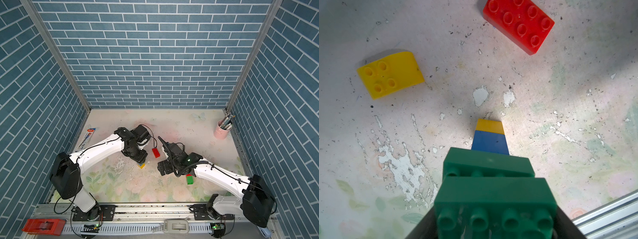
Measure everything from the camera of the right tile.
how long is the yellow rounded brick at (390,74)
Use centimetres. Around 5.8 cm.
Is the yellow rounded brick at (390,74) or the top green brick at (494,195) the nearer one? The top green brick.
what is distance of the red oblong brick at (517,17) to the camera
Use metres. Around 0.137 m.
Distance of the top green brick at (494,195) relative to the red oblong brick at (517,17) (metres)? Around 0.144 m.
